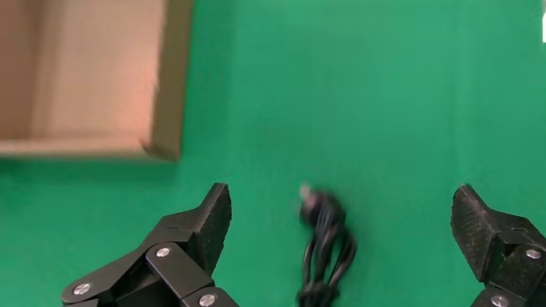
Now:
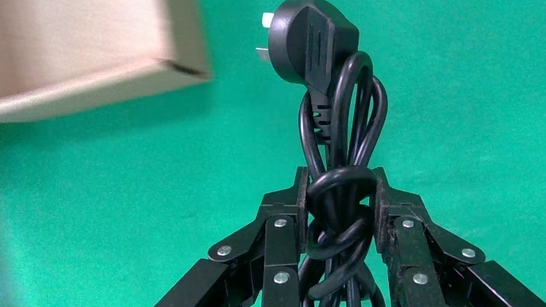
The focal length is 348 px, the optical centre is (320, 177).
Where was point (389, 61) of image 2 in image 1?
[319, 179]
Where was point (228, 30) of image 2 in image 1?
[203, 126]
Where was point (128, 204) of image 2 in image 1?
[77, 246]
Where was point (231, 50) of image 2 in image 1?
[201, 142]
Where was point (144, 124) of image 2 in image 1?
[114, 182]
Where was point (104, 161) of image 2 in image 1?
[70, 204]
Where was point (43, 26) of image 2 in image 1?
[59, 87]
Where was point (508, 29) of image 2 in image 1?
[411, 176]
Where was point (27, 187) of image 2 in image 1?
out of view
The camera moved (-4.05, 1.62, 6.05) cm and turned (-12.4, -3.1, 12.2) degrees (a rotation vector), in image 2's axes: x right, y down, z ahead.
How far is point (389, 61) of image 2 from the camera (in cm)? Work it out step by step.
In image 1: (319, 179)
Lens distortion: small
With the camera's turn undone = (319, 179) rotated by (12.4, 3.1, -12.2) degrees = (330, 101)
Shift in x = 330 − 389 = -59 px
Pixels from centre = 330 − 320 = 10 px
Depth = (focal length × move right − pixels from centre × move ahead) ÷ shift = (348 × (-4.05) − 10 × 6.05) ÷ (-59) = (-1409.4 − 60.5) ÷ (-59) = -1469.9 ÷ (-59) = 24.9 cm
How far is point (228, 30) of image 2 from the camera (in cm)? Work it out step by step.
In image 1: (203, 126)
Lens distortion: small
With the camera's turn undone = (203, 126) rotated by (12.4, 3.1, -12.2) degrees = (202, 73)
Shift in y = 73 − 30 = 43 px
Pixels from centre = 73 − 177 = -104 px
Depth = (focal length × move down − pixels from centre × move ahead) ÷ shift = (348 × 1.62 − (-104) × 6.05) ÷ 43 = (563.76 − (-629.2)) ÷ 43 = 1192.96 ÷ 43 = 27.7 cm
